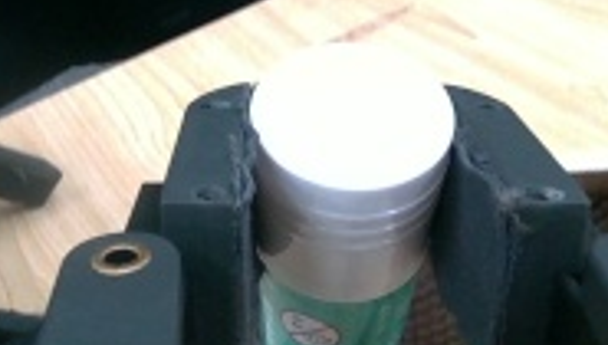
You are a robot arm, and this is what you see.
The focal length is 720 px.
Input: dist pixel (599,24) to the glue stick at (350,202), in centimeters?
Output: ~37.0 cm
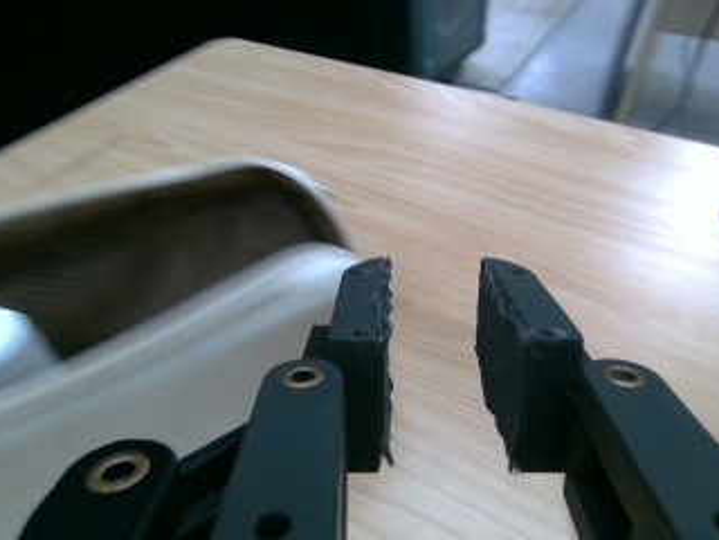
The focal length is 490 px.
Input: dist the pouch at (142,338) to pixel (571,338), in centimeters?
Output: ~11.4 cm
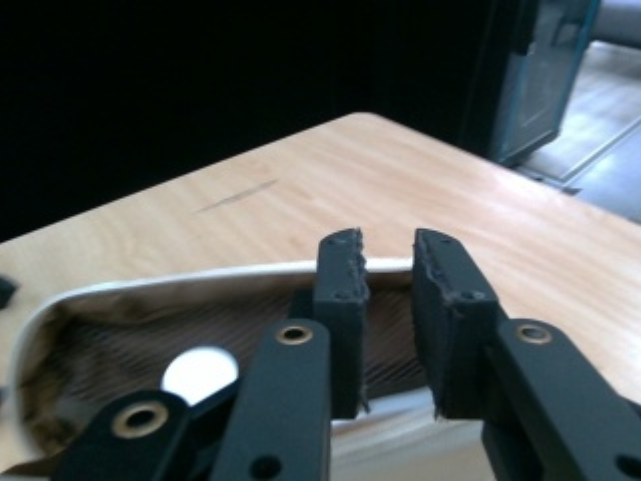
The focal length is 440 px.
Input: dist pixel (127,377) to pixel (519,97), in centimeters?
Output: ~156.3 cm
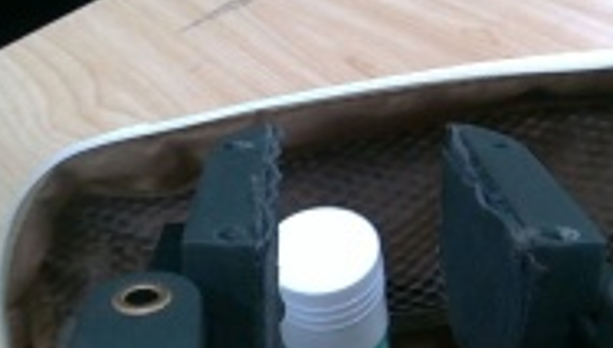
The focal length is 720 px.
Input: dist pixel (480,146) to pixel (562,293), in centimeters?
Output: ~2.8 cm
